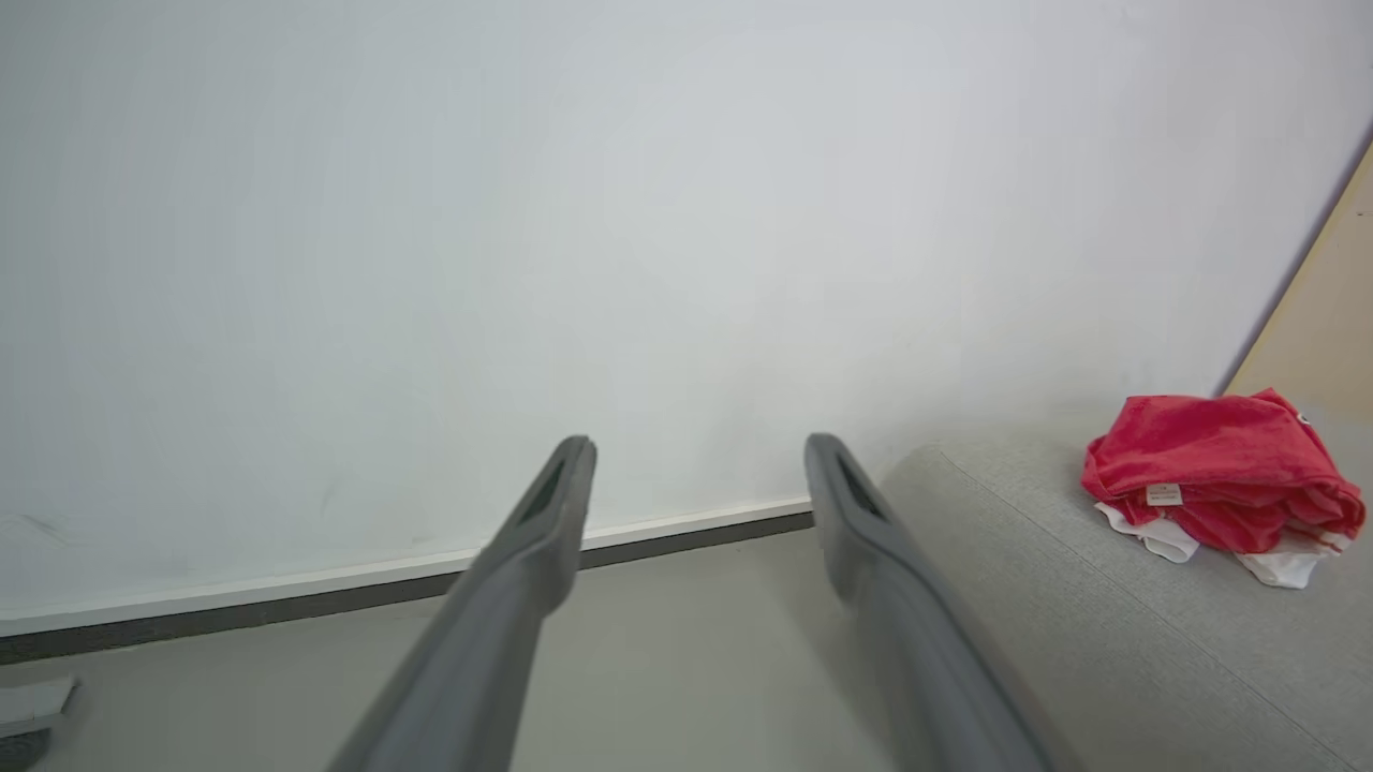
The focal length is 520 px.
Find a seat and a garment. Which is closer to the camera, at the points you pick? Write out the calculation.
Seat: at (1029, 580), depth ~ 47.4 cm
Garment: at (1213, 460), depth ~ 40.5 cm
Comparison: 40.5 < 47.4
Answer: garment
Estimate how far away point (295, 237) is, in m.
0.45
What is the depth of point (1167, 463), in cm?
43.1
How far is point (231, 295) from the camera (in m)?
0.45
